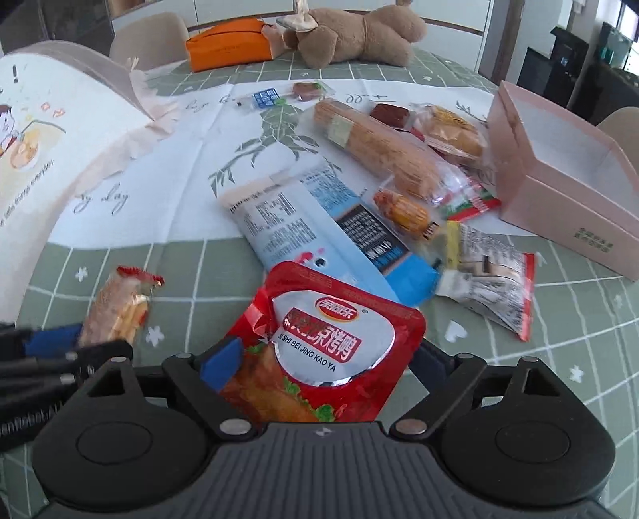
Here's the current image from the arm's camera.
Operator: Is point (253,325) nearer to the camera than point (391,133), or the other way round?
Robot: That would be point (253,325).
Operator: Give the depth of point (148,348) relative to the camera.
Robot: 16 centimeters.
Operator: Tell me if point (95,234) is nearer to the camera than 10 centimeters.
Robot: no
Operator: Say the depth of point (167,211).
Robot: I'd say 22 centimeters.
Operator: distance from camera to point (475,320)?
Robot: Its depth is about 17 centimeters.
